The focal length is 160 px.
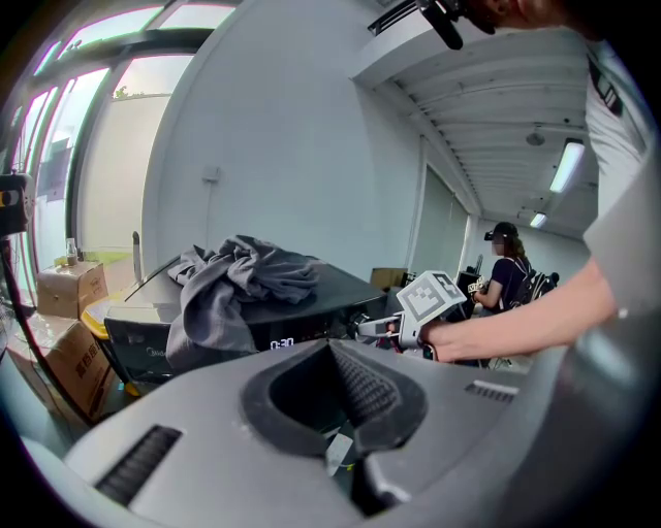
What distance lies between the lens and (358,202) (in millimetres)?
1142

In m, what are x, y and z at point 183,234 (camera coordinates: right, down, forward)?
(-0.748, -0.150, 0.628)

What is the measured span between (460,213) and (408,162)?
2578 millimetres

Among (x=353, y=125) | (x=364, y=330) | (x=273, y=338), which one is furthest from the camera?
(x=353, y=125)

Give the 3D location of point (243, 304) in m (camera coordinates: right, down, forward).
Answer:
(-0.141, 0.069, 0.237)

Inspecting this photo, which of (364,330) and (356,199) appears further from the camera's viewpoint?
(356,199)

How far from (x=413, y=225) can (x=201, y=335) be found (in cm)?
189.4

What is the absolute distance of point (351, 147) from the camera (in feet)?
3.245

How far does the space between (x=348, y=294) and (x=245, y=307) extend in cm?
22.3

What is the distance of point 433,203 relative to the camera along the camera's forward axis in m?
1.978

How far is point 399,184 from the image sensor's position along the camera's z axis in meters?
1.333

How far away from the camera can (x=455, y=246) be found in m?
2.942

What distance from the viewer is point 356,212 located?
3.800ft

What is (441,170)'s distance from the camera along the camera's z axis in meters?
1.942

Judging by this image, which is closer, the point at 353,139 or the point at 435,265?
the point at 353,139

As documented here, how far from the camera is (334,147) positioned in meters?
0.925

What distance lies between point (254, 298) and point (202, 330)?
0.347 ft

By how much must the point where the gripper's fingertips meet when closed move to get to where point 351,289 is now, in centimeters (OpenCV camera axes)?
(5.3, 1.3, 28.5)

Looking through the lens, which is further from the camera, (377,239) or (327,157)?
(377,239)

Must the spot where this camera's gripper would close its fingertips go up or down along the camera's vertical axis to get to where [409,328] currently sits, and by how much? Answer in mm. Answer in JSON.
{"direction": "down", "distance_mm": 44}

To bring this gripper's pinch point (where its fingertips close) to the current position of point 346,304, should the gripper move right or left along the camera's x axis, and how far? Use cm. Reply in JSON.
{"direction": "right", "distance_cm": 2.9}

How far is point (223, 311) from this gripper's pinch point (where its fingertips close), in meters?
0.160

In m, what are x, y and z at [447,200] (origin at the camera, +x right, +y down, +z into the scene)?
(2.153, -1.138, 2.289)

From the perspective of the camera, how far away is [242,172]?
708 millimetres

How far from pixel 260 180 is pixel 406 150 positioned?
147.7cm

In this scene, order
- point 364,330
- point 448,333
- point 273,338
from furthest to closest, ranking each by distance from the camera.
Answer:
point 364,330, point 273,338, point 448,333

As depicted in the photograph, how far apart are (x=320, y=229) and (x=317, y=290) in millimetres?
737
